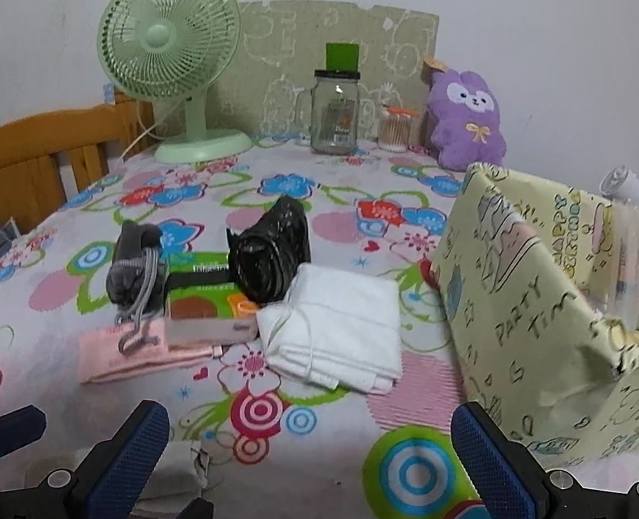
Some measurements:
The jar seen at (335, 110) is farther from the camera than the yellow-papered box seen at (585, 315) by 42.1 cm.
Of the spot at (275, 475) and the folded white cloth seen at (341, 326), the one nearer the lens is the spot at (275, 475).
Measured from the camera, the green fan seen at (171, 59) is 39.1 cm away.
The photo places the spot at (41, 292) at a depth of 23.2 cm.
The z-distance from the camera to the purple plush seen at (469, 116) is 51.2 cm.
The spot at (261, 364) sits 18.8 cm from the camera.
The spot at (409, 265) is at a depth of 28.1 cm.
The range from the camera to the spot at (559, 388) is 9.1 cm.
